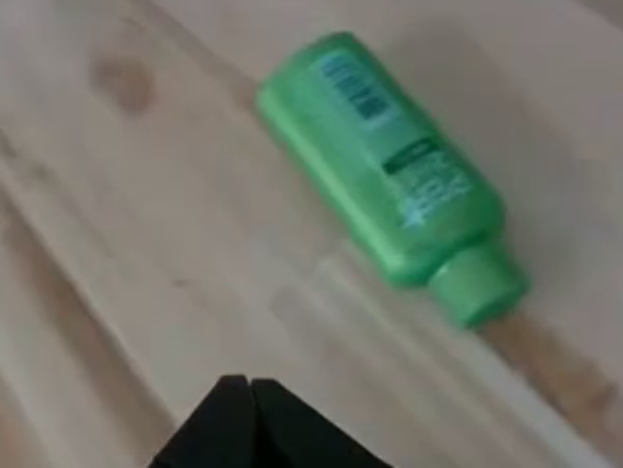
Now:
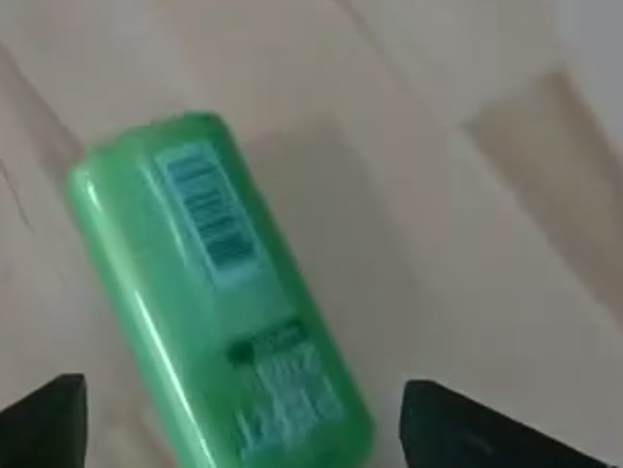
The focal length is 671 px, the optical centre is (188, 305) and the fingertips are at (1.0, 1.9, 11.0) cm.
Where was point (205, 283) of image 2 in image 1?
[357, 130]
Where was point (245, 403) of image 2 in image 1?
[399, 196]
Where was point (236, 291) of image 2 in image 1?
[380, 129]
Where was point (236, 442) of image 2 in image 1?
[396, 220]
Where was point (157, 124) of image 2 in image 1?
[308, 48]
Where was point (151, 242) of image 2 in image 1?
[314, 116]
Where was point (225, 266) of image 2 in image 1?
[371, 117]
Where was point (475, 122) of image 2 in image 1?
out of view
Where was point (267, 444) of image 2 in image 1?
[418, 215]
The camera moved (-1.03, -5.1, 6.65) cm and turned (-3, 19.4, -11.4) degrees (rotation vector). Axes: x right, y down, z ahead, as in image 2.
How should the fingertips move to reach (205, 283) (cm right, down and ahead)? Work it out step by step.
Same point in image 1: (357, 130)
Lens distortion: small
Corrected for the turn = (357, 130) rotated by (3, -19.4, 11.4) degrees = (162, 113)
Disparity in y = 113 - 283 = -170 px
Pixels from centre = 113 - 305 = -192 px
Depth = (focal length · move down - pixels from centre · move ahead) / disparity = (671 · (-5.1) - (-192) · 6.65) / (-170) = (-3422.1 - (-1276.8)) / (-170) = -2145.3 / (-170) = 12.6 cm
Right of the camera = (x - centre x) · depth / focal length = (205 - 188) · 12.6 / 671 = 0.3 cm
Down from the camera = (y - centre y) · depth / focal length = (283 - 305) · 12.6 / 671 = -0.4 cm
Offset = (right, down, depth) - fingertips = (0.3, -0.4, 12.6) - (1.0, 1.9, 11.0) = (-0.7, -2.3, 1.6) cm
Between the fingers? no
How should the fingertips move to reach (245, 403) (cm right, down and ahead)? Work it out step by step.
Same point in image 1: (399, 196)
Lens distortion: small
Corrected for the turn = (399, 196) rotated by (3, -19.4, 11.4) degrees = (187, 186)
Disparity in y = 186 - 403 = -217 px
Pixels from centre = 186 - 305 = -119 px
Depth = (focal length · move down - pixels from centre · move ahead) / disparity = (671 · (-5.1) - (-119) · 6.65) / (-217) = (-3422.1 - (-791.35)) / (-217) = -2630.75 / (-217) = 12.1 cm
Right of the camera = (x - centre x) · depth / focal length = (245 - 188) · 12.1 / 671 = 1.0 cm
Down from the camera = (y - centre y) · depth / focal length = (403 - 305) · 12.1 / 671 = 1.8 cm
Offset = (right, down, depth) - fingertips = (1.0, 1.8, 12.1) - (1.0, 1.9, 11.0) = (0.0, -0.1, 1.1) cm
Between the fingers? maybe
